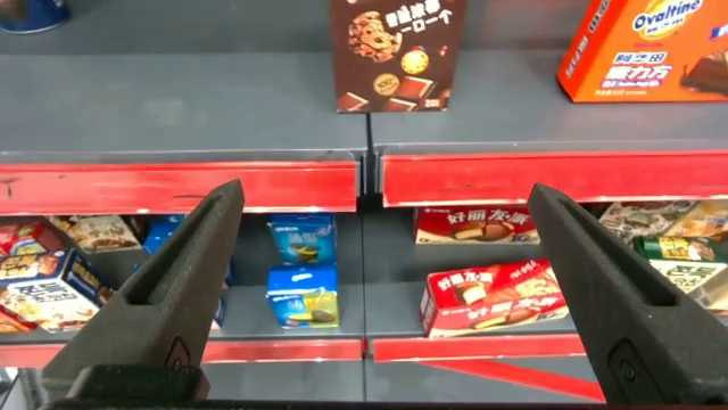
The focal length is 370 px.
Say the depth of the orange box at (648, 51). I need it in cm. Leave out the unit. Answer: 23.9
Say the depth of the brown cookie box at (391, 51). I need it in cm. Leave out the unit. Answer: 23.0
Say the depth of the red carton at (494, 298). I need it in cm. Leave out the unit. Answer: 46.5
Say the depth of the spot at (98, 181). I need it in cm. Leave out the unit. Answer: 25.5
